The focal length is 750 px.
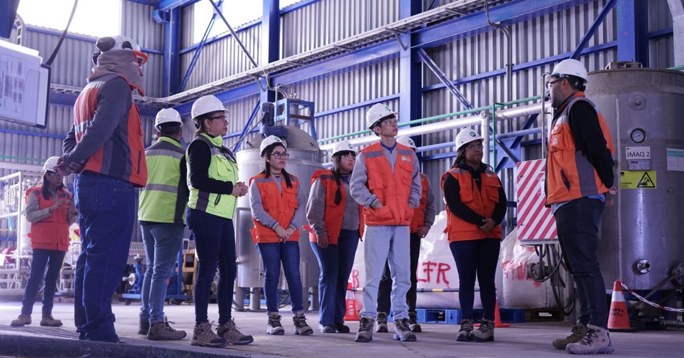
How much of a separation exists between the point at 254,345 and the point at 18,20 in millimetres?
2977

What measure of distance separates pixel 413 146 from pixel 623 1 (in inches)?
290

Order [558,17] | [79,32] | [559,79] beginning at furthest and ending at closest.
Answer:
[79,32] → [558,17] → [559,79]

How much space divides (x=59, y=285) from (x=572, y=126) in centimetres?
1850

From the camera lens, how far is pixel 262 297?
18.6m

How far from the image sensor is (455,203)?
22.2ft

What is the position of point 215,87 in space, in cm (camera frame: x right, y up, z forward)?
(-395, 286, 2339)

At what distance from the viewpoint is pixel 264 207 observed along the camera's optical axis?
7.29 m

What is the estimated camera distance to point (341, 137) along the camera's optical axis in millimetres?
19969

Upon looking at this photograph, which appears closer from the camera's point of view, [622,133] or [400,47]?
[622,133]

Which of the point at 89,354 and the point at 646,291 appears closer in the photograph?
the point at 89,354

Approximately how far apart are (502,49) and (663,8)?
3.78m

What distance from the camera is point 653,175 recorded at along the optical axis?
784 centimetres

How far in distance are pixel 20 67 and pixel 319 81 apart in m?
17.6

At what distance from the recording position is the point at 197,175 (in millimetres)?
5648

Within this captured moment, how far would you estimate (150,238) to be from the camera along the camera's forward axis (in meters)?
6.68

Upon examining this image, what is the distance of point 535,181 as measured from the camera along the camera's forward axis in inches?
363

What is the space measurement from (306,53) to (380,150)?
13989mm

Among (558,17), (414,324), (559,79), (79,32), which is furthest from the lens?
(79,32)

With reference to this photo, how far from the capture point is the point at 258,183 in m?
7.25

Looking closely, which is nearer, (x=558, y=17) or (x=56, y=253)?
(x=56, y=253)

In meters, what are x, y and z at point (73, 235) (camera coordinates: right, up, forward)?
(-8.13, -1.70, 22.69)

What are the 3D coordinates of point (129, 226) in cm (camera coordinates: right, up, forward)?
(-132, -29, 464)
